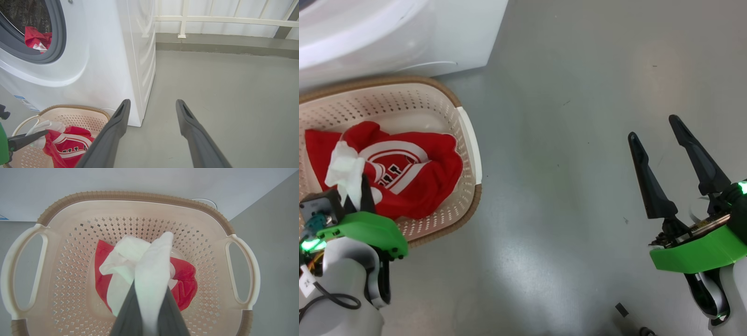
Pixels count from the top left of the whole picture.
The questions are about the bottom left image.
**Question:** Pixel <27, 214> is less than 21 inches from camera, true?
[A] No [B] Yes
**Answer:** [B]

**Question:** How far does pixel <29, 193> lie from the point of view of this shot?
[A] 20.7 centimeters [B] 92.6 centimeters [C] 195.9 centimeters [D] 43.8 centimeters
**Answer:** [A]

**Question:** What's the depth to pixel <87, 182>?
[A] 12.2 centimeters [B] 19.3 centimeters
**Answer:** [B]

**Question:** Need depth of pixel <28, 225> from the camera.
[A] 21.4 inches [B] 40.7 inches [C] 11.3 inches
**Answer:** [C]

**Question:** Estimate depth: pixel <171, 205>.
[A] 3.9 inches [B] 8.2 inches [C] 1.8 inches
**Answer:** [B]

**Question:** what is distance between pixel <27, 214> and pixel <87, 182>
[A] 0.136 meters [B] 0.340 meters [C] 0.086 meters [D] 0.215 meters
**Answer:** [D]

